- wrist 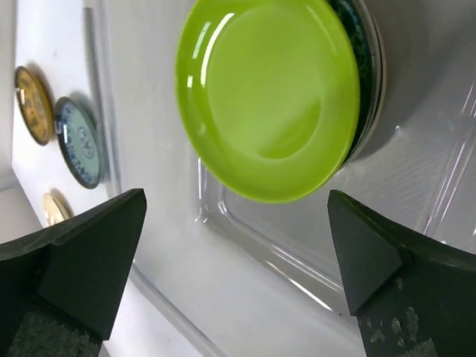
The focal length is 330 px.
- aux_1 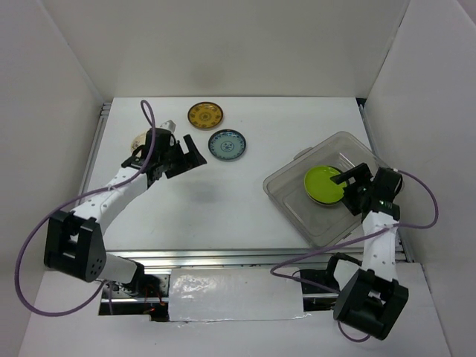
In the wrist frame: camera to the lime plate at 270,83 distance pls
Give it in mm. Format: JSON {"estimate_mm": 207}
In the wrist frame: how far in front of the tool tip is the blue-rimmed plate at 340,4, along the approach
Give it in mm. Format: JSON {"estimate_mm": 79}
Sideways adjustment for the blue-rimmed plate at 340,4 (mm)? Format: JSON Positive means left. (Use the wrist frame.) {"left_mm": -51}
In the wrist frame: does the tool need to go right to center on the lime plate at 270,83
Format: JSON {"estimate": true}
